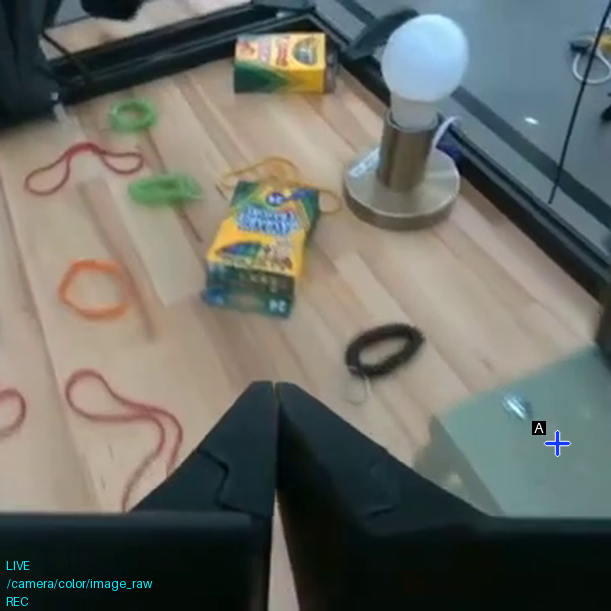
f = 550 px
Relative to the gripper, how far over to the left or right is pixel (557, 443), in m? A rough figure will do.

right: 0.10

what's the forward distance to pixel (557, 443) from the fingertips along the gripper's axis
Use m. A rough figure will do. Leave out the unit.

0.07

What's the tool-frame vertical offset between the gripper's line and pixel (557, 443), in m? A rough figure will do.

down: 0.06

